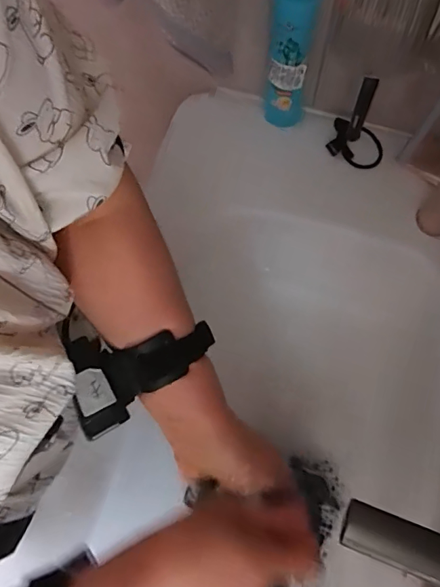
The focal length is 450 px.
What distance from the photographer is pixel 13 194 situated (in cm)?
22.6

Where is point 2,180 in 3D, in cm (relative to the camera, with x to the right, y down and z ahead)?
(-9.9, -5.3, 21.6)

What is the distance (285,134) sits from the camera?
53.6 cm

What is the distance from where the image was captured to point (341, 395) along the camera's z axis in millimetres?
510

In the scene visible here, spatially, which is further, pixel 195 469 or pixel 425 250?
pixel 425 250

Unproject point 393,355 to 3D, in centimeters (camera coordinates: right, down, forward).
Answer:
(19.8, 6.9, 49.2)

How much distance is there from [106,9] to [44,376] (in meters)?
0.363

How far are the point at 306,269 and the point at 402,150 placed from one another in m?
0.191

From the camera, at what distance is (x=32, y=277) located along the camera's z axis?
0.859 ft

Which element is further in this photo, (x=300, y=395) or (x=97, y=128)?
(x=300, y=395)

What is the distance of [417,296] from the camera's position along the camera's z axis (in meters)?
0.481

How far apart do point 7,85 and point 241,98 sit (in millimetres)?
417

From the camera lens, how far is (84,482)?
17.06 inches

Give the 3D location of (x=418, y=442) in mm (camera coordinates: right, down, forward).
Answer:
(217, 160, 474)

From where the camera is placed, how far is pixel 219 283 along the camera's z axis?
0.535m

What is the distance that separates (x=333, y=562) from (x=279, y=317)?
0.279m

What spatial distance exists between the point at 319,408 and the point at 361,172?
0.285 m

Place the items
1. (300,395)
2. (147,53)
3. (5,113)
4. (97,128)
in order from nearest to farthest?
(5,113) → (97,128) → (147,53) → (300,395)

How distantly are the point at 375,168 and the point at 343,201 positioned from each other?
0.058 metres

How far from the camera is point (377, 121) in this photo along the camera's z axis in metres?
0.528

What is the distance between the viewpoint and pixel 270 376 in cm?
53.5

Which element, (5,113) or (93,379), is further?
(93,379)

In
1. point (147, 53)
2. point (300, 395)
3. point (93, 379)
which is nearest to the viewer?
point (93, 379)
